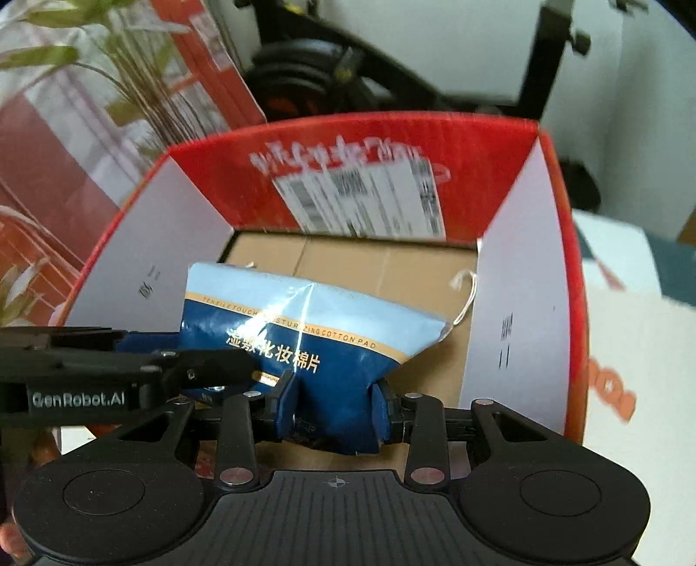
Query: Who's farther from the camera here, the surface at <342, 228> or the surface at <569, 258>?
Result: surface at <342, 228>
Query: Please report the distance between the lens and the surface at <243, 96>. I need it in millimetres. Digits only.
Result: 573
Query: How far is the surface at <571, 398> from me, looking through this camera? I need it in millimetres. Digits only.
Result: 79
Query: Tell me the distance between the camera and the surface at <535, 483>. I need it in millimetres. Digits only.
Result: 51
